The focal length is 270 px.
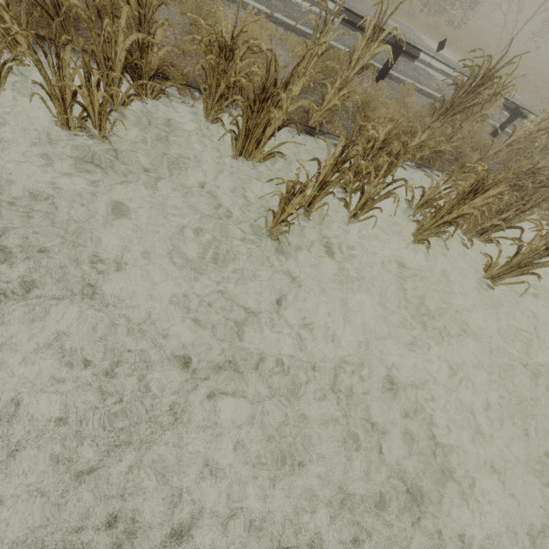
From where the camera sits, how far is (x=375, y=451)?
10.3ft

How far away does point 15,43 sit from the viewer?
3344 mm

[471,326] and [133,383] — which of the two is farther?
[471,326]

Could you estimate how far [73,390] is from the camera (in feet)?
7.72

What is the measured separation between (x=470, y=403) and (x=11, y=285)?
5.80 m

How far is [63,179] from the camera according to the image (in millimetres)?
3236

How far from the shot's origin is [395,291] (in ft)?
15.1

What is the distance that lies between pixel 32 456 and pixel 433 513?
3.94 metres

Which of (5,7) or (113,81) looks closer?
(5,7)

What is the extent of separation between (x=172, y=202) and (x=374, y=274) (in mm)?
3312

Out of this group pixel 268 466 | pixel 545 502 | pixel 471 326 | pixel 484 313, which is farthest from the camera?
pixel 484 313

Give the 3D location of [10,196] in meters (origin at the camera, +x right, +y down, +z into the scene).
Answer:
(-2.80, -0.82, 2.91)

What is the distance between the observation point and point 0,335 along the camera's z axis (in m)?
2.34

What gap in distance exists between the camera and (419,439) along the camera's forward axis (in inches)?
135

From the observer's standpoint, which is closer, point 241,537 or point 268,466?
point 241,537

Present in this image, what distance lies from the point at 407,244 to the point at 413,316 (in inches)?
55.8

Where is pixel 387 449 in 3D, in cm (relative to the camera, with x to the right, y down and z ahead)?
(132, 204, 321)

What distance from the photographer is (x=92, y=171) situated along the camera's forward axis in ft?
11.3

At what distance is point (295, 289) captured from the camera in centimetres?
381

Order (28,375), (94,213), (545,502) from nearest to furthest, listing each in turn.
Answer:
(28,375) → (94,213) → (545,502)

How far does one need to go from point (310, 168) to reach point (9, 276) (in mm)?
4715

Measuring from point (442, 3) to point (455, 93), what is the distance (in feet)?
56.6

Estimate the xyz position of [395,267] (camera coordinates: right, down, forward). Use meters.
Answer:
(2.17, -0.13, 4.91)
